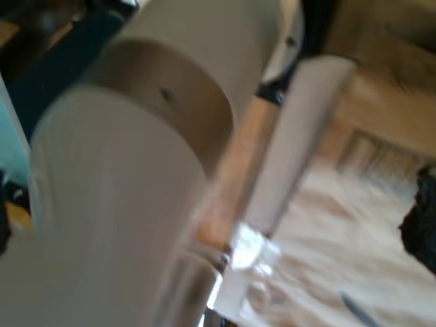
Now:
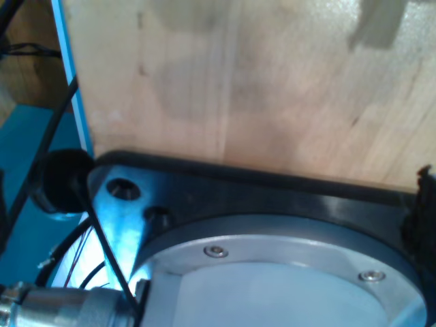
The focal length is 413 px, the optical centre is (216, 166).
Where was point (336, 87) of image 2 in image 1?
out of view
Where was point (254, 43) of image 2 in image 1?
out of view
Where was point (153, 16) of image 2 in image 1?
out of view
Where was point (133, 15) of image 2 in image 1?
out of view
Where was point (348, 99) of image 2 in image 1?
out of view
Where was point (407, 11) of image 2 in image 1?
out of view
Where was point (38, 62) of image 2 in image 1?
out of view
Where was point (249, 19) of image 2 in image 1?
out of view
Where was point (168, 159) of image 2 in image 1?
out of view
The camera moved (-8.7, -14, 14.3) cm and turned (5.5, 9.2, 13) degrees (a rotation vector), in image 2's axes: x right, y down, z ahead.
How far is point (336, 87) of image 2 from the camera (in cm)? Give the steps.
Match in image 1: out of view, so can't triangulate
Depth by eye: about 10.1 cm
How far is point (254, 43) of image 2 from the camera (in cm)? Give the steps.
Match in image 1: out of view, so can't triangulate
Depth by eye: about 9.5 cm
